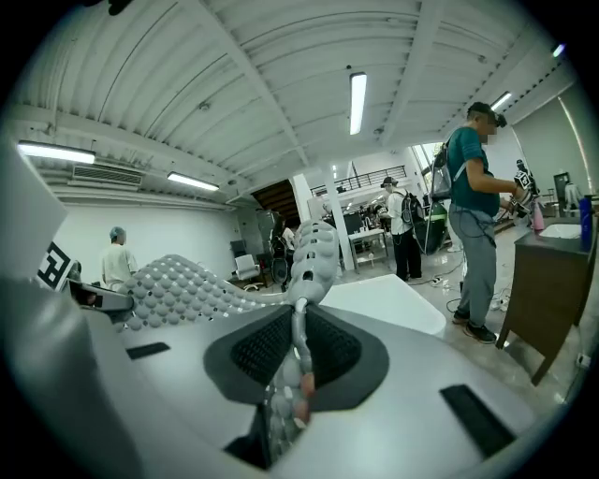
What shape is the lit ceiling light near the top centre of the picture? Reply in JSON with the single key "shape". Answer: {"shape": "long thin rectangle"}
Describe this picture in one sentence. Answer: A fisheye view from a gripper with bumpy, pale grey fingers shows a bright, white-walled workshop where several people are standing, some wearing backpacks, with desks and equipment around them.
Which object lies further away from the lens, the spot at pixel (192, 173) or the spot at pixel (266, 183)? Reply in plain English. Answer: The spot at pixel (266, 183) lies farther out.
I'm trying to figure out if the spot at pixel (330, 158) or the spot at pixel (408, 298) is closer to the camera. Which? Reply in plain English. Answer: That's the spot at pixel (408, 298).
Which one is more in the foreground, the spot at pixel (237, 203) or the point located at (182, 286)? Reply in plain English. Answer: Pretty sure it's the point located at (182, 286).
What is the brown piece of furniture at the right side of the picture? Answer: It is a desk or table.
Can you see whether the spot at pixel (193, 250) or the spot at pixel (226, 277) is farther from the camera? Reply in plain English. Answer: The spot at pixel (226, 277) is the farther one.
